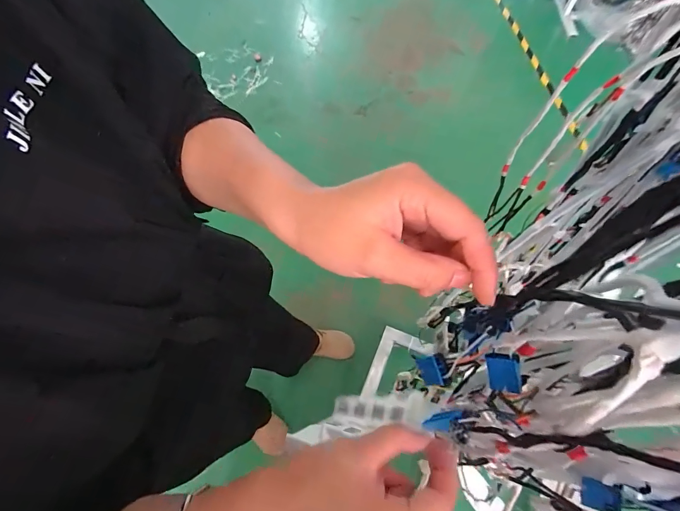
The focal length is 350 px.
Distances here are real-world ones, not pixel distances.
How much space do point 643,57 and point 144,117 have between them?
17.96 inches

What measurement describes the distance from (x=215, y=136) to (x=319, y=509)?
11.31 inches

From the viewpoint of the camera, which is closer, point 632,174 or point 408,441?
point 408,441

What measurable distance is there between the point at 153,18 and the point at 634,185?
550mm

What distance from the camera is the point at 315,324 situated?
138.2 centimetres

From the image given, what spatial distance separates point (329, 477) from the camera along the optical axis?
243mm

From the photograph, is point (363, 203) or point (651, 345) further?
point (363, 203)

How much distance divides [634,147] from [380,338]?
0.996m

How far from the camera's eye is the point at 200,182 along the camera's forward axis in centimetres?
29.0

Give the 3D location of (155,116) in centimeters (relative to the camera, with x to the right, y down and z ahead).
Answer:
(-13.5, -10.2, 25.9)

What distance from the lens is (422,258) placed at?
195 mm

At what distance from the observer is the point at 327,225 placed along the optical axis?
210 mm

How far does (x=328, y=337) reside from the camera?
1321 mm

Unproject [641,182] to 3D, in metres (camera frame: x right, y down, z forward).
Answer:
(0.375, -0.091, 0.440)

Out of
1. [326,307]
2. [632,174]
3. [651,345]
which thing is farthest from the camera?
[326,307]

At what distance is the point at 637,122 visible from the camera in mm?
389

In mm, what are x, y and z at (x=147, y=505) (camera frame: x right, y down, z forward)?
(-152, 197, 279)

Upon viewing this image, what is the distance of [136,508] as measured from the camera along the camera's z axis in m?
0.275

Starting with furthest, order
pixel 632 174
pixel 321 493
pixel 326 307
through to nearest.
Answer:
pixel 326 307 > pixel 632 174 > pixel 321 493

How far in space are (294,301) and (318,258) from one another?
118.7 centimetres

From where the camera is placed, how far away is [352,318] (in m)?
1.361

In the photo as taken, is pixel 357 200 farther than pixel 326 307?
No

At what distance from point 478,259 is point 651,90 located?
0.343 metres
